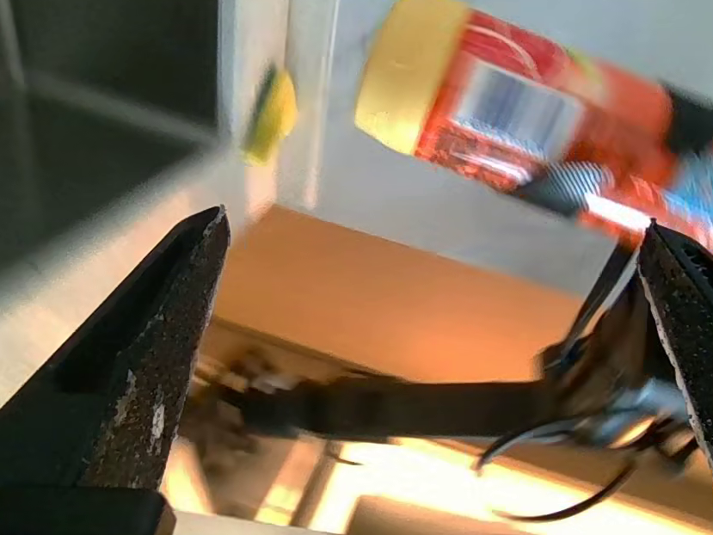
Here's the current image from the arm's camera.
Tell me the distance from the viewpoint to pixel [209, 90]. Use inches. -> 19.1
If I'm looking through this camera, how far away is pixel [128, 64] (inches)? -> 18.9
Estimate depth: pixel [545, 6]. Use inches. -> 19.0
